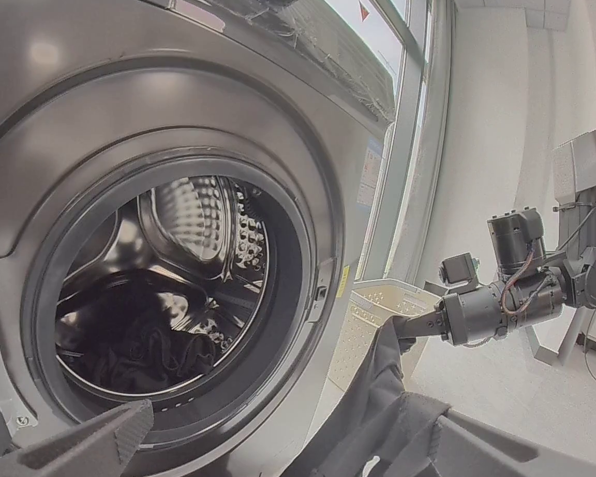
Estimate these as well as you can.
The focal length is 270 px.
closer to viewer the spot at (265,361) vs the spot at (427,223): the spot at (265,361)
measured distance the spot at (279,255) to the spot at (79,409): 30.1 centimeters
distance the spot at (488,400) to the spot at (122,311): 133.1 centimeters
direct distance the spot at (427,223)–the spot at (265,361): 212.9 centimeters
camera-to-spot at (122,311) distance: 43.9 centimeters
